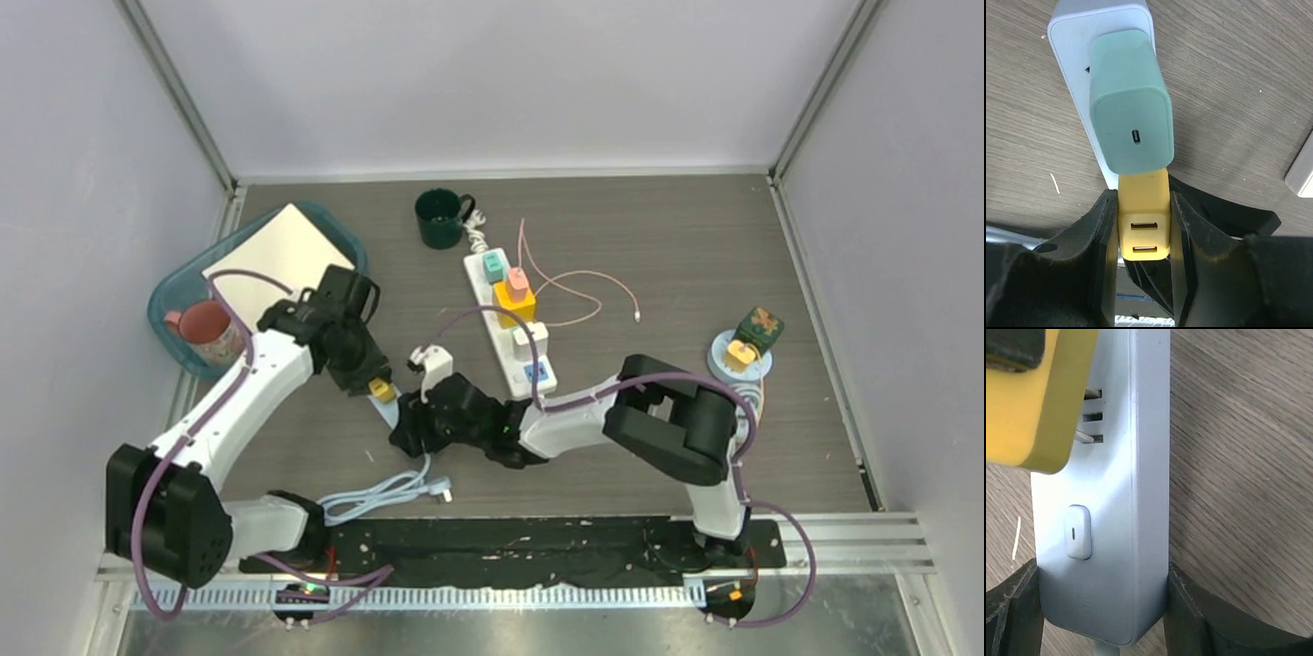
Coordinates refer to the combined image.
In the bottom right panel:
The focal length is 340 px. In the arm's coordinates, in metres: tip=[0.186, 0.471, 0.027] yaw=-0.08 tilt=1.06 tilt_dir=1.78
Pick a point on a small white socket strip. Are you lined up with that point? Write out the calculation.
Small white socket strip: pixel (1111, 451)
Spot straight below the gripper: (1106, 571)
Gap right in the picture ≈ 0.023 m
Gap up in the picture ≈ 0.037 m
Picture right, in the arm's axes = (cos(yaw), sin(yaw)) = (cos(-0.08), sin(-0.08)) = (0.997, -0.080)
Picture up, in the arm's axes = (-sin(yaw), cos(yaw)) = (0.080, 0.997)
Move = gap right * picture right + gap up * picture up = 0.023 * (0.997, -0.080) + 0.037 * (0.080, 0.997) = (0.026, 0.035) m
New position = tip + move = (0.186, 0.471) + (0.026, 0.035) = (0.212, 0.506) m
Length of the move = sqrt(0.026^2 + 0.035^2) = 0.044 m
Lined up (within 0.02 m)? 0.044 >= 0.02, so no
